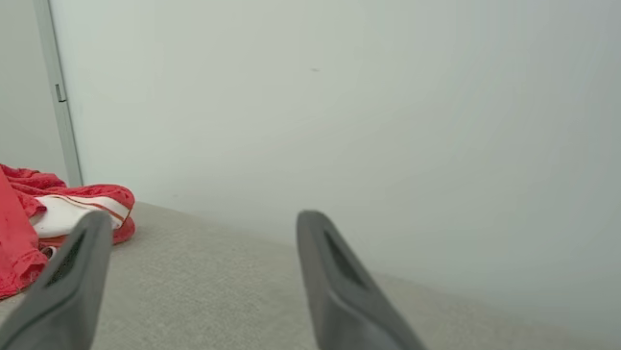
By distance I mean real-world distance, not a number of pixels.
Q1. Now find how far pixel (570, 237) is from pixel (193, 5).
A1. 546 mm

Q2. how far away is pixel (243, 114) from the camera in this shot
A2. 684 mm

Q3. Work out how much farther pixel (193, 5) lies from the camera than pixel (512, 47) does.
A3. 161 mm

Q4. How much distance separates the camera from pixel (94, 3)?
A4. 770 mm

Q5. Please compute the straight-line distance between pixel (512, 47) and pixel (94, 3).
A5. 644 mm

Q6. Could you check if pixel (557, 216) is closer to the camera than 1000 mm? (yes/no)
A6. yes

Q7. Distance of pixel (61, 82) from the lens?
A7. 859 mm

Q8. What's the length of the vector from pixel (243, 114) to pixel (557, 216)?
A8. 395 mm

